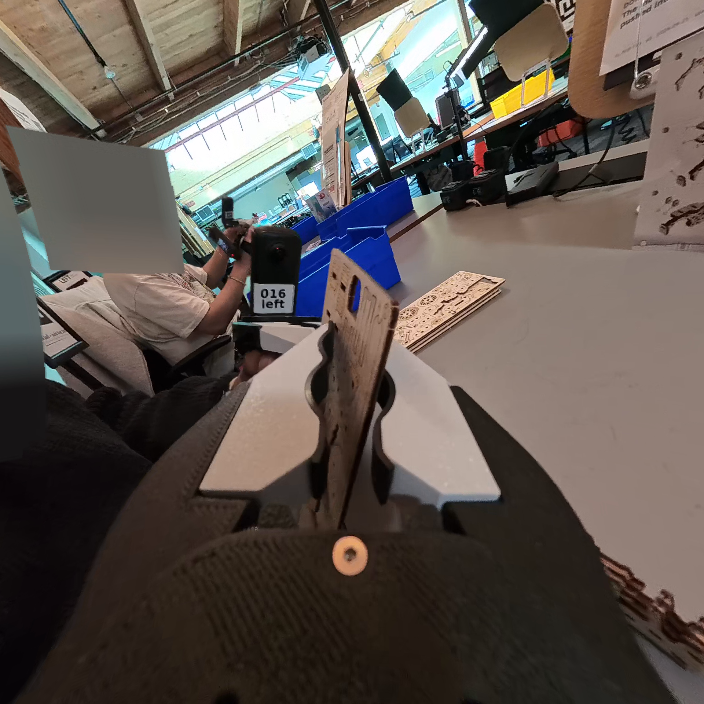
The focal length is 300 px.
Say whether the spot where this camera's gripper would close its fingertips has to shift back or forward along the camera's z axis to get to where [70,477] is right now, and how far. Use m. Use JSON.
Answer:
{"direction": "forward", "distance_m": 0.069}

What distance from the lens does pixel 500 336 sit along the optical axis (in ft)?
1.008

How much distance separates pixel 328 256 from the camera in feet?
2.240

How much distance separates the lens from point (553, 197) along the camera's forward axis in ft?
1.698

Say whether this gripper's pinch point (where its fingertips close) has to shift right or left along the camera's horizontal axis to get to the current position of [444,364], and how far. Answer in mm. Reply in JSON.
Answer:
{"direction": "right", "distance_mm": 100}

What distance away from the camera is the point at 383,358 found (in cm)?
9.7

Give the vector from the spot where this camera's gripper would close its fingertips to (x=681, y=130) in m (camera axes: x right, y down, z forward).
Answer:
(0.282, -0.175, 0.100)

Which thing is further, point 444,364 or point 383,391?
point 444,364

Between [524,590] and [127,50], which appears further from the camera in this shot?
[127,50]

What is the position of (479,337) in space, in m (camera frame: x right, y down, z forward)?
(0.139, -0.016, 0.322)

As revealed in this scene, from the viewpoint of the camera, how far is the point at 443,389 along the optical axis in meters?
0.094

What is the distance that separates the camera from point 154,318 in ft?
3.324

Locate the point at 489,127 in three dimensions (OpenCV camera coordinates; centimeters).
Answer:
(84.4, -137.4, 181.1)

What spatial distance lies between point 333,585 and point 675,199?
41.4cm

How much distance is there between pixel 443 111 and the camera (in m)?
3.263

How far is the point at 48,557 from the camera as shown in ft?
0.595

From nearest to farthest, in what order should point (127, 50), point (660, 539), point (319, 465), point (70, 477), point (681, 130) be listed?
point (319, 465)
point (660, 539)
point (70, 477)
point (681, 130)
point (127, 50)

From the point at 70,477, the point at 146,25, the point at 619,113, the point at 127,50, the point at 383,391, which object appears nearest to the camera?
the point at 383,391

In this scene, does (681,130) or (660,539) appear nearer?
(660,539)

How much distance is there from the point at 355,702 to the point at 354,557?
17 mm

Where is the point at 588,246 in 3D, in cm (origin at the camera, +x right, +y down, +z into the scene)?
(28.4, -12.7, 35.6)

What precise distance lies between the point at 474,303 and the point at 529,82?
2.120 meters

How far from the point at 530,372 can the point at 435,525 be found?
0.788 ft

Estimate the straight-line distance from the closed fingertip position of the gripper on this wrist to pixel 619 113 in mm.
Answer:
384

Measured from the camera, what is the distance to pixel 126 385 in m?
1.002

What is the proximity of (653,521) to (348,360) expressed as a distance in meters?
0.174

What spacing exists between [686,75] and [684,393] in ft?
0.866
